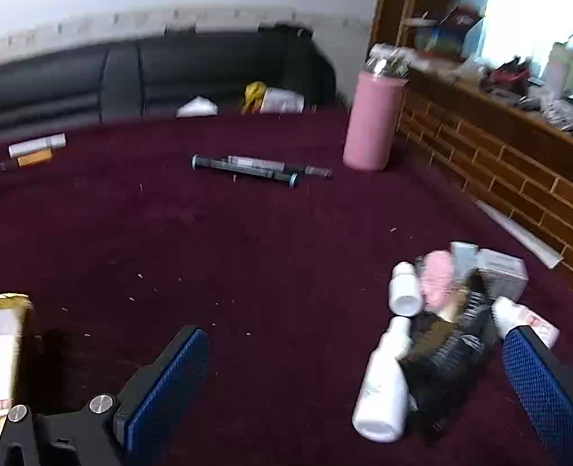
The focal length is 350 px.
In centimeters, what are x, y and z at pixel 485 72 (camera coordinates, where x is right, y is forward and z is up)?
(65.6, 95.3, 56.2)

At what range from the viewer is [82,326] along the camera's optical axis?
0.257 metres

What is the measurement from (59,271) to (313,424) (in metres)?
0.284

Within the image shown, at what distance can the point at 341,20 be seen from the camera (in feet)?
5.083

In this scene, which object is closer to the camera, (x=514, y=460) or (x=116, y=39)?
(x=514, y=460)

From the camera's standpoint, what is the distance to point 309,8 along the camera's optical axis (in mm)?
1474

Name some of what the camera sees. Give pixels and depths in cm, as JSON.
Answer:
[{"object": "pink flask", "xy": [373, 120], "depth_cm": 45.9}, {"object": "pale box", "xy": [504, 272], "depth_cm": 28.2}, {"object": "dark brush", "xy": [451, 352], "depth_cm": 21.3}, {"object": "table", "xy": [250, 244], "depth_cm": 36.4}, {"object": "white bottle", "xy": [383, 385], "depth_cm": 21.0}]

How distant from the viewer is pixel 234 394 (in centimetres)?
22.7

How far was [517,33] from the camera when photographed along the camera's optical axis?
0.866 m

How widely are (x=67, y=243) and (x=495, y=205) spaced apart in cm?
105.1

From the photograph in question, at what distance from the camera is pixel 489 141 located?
889 mm

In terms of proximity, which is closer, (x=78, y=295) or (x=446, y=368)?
(x=446, y=368)

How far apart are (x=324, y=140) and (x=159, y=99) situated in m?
0.967

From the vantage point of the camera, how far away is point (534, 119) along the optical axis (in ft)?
2.426

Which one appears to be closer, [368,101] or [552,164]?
[368,101]

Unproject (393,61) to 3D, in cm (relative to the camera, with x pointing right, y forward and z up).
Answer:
(13.8, 41.8, 23.6)

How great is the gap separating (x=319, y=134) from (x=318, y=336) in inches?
17.82

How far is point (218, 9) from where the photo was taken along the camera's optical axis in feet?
4.461
